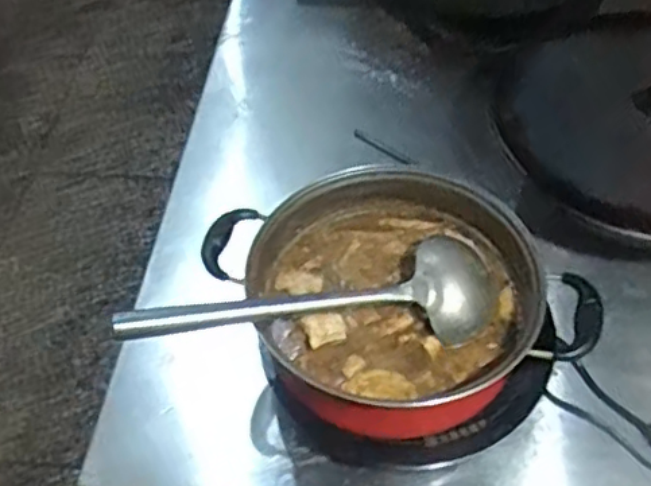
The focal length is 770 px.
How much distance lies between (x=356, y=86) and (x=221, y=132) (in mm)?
205

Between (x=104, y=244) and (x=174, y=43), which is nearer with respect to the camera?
(x=104, y=244)

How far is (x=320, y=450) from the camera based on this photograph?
2.418ft

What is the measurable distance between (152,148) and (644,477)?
1.67 meters

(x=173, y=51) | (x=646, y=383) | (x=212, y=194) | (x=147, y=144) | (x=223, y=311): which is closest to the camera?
(x=223, y=311)

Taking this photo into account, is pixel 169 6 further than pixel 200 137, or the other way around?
pixel 169 6

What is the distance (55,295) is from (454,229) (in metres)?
1.31

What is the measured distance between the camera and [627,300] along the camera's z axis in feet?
2.75

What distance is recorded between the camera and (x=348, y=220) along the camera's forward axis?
0.77 m

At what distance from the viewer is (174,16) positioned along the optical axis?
248.2 cm

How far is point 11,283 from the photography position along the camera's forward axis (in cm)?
185.5

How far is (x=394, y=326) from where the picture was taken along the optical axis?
70.3 cm

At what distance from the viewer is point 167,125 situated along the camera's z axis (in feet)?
7.00

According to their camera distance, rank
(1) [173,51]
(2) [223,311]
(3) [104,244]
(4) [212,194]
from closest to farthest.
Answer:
1. (2) [223,311]
2. (4) [212,194]
3. (3) [104,244]
4. (1) [173,51]

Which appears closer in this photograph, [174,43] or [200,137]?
[200,137]

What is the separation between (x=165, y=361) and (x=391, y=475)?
10.43 inches

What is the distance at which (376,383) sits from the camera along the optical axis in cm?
66.7

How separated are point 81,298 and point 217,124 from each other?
2.981 feet

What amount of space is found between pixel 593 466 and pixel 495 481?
0.307 feet

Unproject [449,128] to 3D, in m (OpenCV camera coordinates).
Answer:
(0.172, -0.159, 1.070)

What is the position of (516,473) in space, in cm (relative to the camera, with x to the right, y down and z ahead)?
(18.1, 21.8, 72.5)

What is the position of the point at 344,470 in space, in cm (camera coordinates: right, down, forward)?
(1.8, 21.9, 73.6)

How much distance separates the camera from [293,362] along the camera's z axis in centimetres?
66.7
